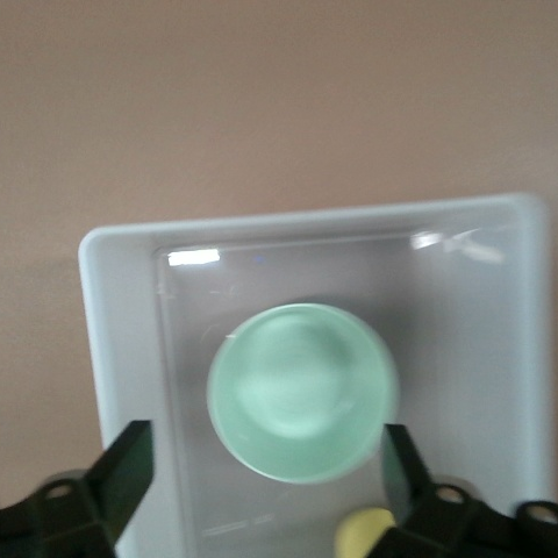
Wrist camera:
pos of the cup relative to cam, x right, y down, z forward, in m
(0.049, 0.188, 0.338)

